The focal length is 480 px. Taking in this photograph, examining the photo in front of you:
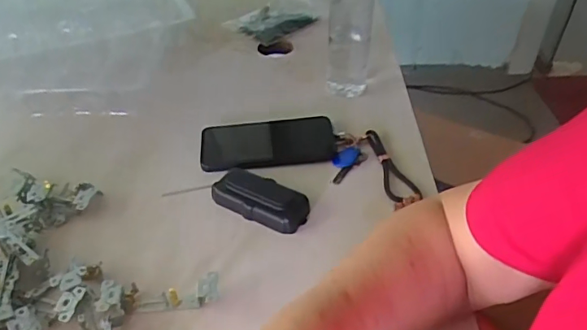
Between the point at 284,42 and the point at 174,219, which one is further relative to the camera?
the point at 284,42

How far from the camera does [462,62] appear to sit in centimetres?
225.8

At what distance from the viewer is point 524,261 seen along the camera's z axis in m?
0.33

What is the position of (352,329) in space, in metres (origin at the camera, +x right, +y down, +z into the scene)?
(0.037, 0.104, 0.302)

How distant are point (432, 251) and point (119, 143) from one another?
38.5 cm

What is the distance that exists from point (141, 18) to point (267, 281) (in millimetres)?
364

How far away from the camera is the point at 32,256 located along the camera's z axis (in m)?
0.45

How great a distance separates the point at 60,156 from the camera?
1.920ft

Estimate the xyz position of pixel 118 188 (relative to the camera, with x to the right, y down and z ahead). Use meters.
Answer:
(-0.207, 0.028, 0.562)

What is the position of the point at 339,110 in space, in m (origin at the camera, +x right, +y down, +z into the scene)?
(0.063, -0.076, 0.688)

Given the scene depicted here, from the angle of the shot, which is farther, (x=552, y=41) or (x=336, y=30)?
(x=552, y=41)

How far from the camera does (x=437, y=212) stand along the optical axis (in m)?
0.40

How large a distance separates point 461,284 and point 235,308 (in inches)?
7.57

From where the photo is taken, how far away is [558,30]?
200.8 cm

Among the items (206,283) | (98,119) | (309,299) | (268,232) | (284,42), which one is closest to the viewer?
(309,299)

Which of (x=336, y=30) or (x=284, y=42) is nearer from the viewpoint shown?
(x=336, y=30)

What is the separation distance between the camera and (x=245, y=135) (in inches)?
25.29

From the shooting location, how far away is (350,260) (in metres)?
0.36

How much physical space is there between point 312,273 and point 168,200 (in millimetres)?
199

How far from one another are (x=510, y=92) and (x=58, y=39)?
2194 millimetres

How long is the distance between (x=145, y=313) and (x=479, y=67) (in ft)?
7.21

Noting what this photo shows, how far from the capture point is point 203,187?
1.884ft

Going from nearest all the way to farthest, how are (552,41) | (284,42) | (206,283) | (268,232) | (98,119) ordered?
1. (206,283)
2. (268,232)
3. (98,119)
4. (284,42)
5. (552,41)
